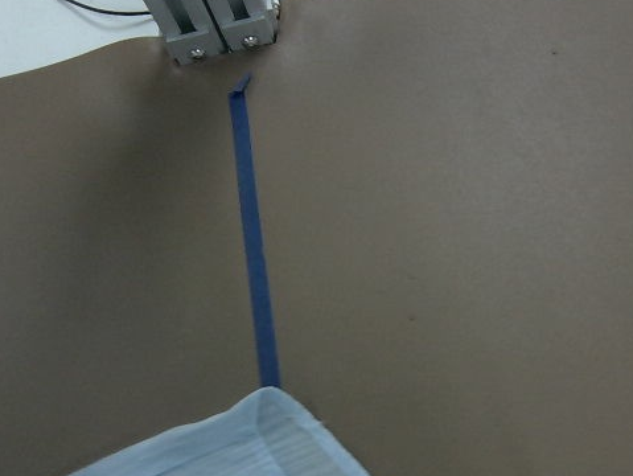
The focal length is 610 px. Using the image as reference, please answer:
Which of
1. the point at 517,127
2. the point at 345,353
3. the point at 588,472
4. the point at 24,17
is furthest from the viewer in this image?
the point at 24,17

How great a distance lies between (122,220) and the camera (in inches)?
13.88

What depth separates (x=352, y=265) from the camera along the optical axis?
316 mm

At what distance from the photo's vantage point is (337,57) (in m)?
0.369

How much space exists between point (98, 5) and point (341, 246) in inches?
15.50

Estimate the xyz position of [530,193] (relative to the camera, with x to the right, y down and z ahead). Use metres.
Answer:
(0.111, -0.023, 0.313)

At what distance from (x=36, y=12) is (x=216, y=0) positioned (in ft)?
1.066

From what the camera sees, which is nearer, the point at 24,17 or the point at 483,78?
the point at 483,78

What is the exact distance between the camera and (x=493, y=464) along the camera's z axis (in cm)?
26.5

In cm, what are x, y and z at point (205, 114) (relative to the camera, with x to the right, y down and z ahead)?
(-6.6, -7.3, 37.0)

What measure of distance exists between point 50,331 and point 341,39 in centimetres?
23.5

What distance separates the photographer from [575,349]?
0.910 feet

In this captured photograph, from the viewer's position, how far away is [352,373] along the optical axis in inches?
11.57

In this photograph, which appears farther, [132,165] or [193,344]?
[132,165]

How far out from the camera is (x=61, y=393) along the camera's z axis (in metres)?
0.319

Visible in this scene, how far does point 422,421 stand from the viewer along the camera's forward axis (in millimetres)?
279

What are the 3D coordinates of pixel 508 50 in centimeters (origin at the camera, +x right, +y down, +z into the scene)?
(11.1, -10.8, 34.9)

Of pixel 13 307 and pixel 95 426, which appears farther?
pixel 13 307

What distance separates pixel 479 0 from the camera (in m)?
0.366

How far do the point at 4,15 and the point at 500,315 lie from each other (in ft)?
1.779

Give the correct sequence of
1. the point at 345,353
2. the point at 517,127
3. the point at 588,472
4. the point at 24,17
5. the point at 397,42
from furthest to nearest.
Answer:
1. the point at 24,17
2. the point at 397,42
3. the point at 517,127
4. the point at 345,353
5. the point at 588,472

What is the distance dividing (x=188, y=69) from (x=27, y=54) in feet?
0.856

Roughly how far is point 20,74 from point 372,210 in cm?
25.3
